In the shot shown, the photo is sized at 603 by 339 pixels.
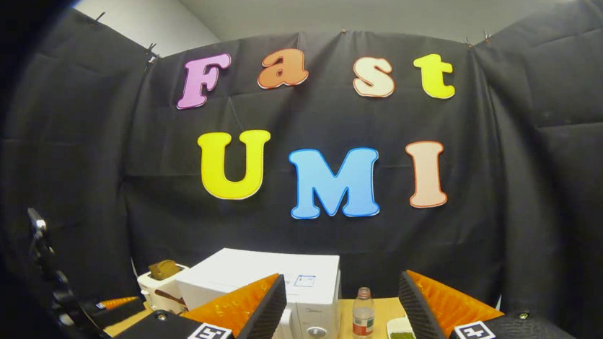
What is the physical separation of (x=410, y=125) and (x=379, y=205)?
1.283ft

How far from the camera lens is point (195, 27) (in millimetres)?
1607

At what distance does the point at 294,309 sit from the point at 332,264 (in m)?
0.216

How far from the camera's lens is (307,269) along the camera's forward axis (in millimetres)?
571

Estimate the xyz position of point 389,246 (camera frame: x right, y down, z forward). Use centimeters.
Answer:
(33.5, 34.2, 81.1)

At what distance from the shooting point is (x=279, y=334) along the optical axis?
41.6 centimetres

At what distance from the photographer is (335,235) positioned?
859 mm

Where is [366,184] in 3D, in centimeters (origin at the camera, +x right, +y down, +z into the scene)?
(24.7, 6.4, 86.1)

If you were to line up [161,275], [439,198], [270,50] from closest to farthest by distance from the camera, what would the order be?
[161,275] → [439,198] → [270,50]

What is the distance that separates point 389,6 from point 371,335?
223.3cm

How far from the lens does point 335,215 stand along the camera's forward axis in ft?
2.846

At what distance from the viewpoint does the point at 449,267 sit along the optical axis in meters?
0.733

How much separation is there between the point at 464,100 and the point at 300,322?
44.19 inches

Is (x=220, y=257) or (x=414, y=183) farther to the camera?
(x=414, y=183)

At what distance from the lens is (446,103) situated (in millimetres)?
831

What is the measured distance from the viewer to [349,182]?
2.860 ft

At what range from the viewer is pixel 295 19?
1723 millimetres

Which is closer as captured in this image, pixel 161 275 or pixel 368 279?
pixel 161 275

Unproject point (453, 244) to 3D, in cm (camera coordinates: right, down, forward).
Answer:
(60.5, 34.8, 74.5)

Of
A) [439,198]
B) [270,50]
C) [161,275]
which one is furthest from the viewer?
[270,50]

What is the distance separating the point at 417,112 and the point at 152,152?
3.989 ft

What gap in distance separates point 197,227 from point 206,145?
1.358ft

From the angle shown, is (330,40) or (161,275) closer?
(161,275)
